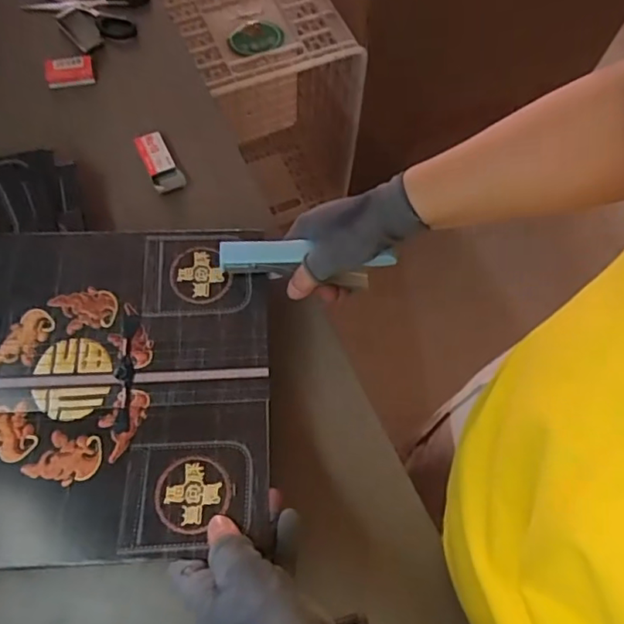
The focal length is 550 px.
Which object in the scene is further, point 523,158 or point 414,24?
point 414,24

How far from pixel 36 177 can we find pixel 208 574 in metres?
0.40

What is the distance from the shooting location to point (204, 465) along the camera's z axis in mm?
426

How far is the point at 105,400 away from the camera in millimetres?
448

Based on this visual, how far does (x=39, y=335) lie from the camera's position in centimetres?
46.6

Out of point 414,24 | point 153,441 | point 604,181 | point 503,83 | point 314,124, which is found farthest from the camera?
point 314,124

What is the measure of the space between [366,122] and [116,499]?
3.123 ft

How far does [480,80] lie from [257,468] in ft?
3.14

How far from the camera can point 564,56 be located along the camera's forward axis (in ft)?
3.53

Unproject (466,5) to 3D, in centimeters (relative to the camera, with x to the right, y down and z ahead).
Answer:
(26.7, -52.9, 97.2)

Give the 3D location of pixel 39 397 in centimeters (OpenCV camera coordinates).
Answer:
(-21.9, 6.9, 44.6)

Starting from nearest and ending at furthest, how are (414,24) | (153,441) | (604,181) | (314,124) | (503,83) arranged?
1. (604,181)
2. (153,441)
3. (414,24)
4. (503,83)
5. (314,124)

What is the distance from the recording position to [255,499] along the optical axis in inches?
16.20

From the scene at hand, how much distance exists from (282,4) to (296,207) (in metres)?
0.49

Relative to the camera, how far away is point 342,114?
1.25 m

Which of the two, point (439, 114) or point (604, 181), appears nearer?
point (604, 181)

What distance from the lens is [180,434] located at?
438 mm

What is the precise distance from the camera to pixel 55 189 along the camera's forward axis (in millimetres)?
535

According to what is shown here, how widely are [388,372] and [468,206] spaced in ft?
3.81

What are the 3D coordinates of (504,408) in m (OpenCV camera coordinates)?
(0.111, 0.056, 0.319)

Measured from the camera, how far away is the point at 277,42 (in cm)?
102.9

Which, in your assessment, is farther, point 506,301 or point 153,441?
point 506,301

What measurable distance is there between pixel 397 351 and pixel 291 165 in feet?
1.91
